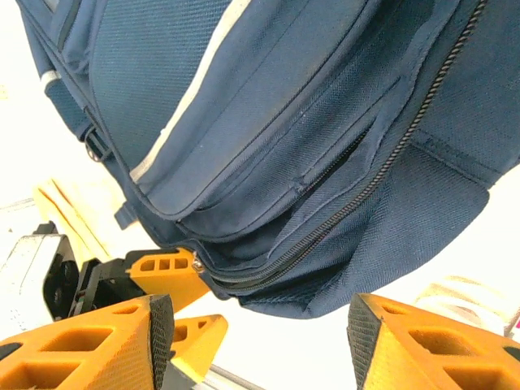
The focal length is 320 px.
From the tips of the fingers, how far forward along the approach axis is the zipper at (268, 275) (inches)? approx. 3.1 inches
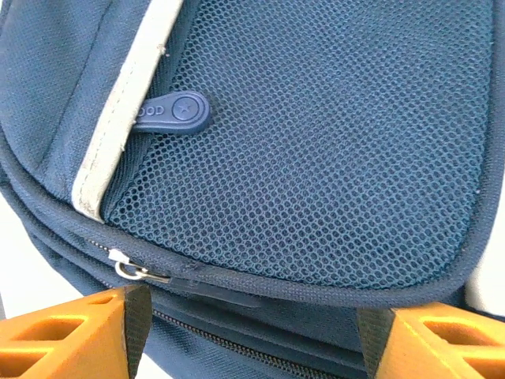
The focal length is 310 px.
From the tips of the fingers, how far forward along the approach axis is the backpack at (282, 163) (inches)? approx. 0.6 inches
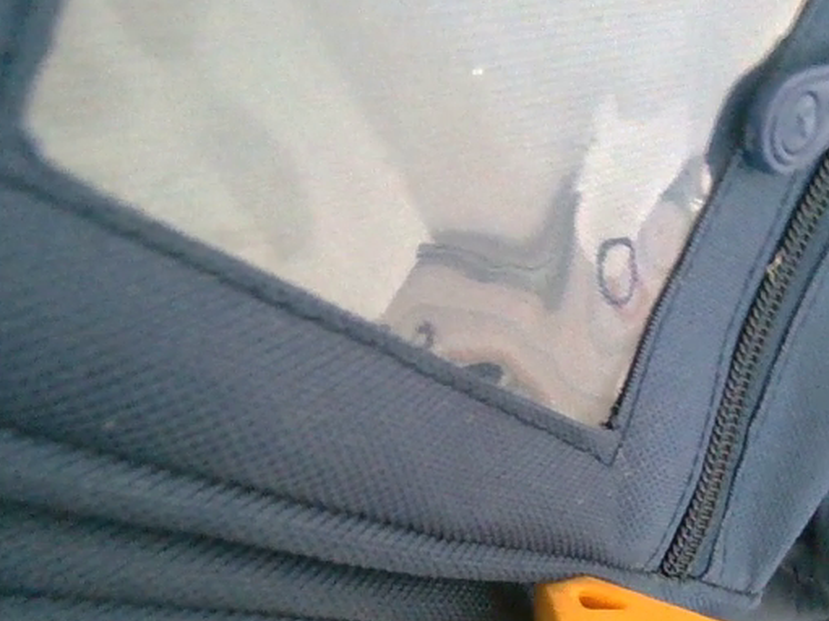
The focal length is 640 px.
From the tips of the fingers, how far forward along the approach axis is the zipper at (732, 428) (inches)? approx. 1.1 inches
